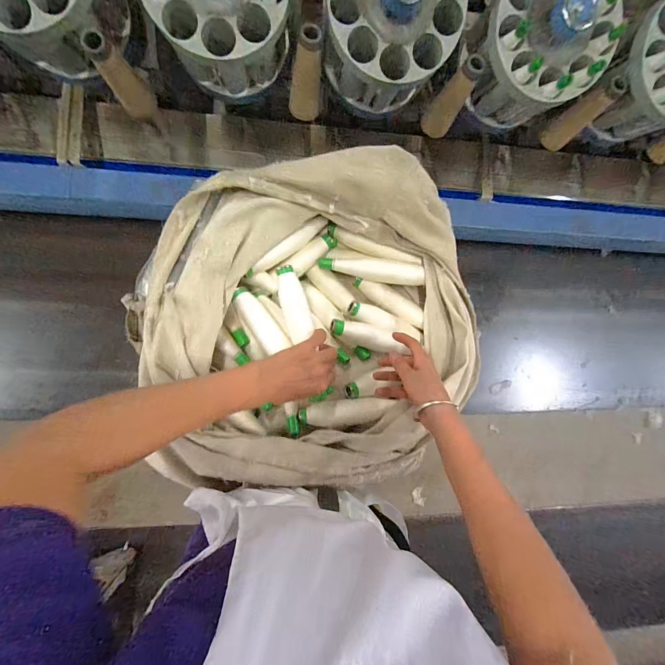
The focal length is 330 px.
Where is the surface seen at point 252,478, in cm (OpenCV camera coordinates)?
(-10.8, 19.9, 44.4)

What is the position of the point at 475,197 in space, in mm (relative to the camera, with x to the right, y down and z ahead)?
(467, -442, 1068)

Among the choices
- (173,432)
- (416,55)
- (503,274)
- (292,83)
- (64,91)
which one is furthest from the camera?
(503,274)

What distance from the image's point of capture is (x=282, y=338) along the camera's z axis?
1.541ft

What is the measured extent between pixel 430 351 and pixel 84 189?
1034 millimetres

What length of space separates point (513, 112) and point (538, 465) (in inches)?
48.01

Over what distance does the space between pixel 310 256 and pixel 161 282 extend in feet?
0.745

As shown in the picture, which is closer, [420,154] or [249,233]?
[249,233]

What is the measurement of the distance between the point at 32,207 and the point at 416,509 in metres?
1.531

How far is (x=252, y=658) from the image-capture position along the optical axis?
0.536ft

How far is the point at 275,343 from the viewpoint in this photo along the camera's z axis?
464 mm

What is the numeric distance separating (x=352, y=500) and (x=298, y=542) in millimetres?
251

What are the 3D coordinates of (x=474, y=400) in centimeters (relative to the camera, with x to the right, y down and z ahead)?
(56.9, 27.2, 131.4)

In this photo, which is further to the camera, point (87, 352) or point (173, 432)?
point (87, 352)

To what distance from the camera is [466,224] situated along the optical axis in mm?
1154

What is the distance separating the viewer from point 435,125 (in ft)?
2.314

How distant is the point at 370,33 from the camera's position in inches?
21.44

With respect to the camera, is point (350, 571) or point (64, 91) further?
point (64, 91)

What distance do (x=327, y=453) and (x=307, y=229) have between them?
342 mm

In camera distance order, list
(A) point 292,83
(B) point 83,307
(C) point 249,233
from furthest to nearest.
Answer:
1. (B) point 83,307
2. (A) point 292,83
3. (C) point 249,233

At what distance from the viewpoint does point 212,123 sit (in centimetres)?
100.9

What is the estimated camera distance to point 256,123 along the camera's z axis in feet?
3.390

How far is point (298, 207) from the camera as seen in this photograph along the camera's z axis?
0.475 meters
